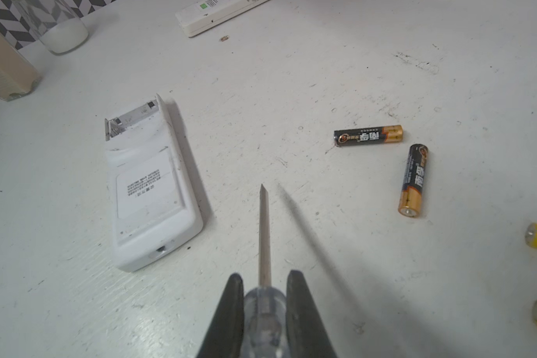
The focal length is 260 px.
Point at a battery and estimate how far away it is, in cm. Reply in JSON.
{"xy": [409, 209], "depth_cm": 14.2}
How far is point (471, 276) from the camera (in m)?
0.123
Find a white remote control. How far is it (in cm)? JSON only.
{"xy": [157, 220], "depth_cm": 16.2}
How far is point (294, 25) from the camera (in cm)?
30.1
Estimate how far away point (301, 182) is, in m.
0.174
